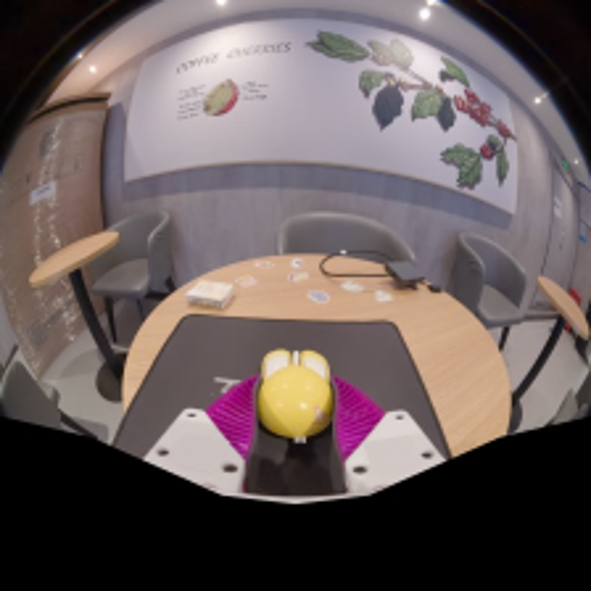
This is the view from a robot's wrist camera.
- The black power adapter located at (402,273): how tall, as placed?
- Its top is 3.5cm up.
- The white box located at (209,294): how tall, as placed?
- It's 1.8cm tall.
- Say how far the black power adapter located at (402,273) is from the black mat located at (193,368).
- It comes to 37.6cm.
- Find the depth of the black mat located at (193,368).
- I'd say 22.2cm.
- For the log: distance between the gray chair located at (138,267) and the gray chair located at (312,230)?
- Around 115.8cm, point to point.
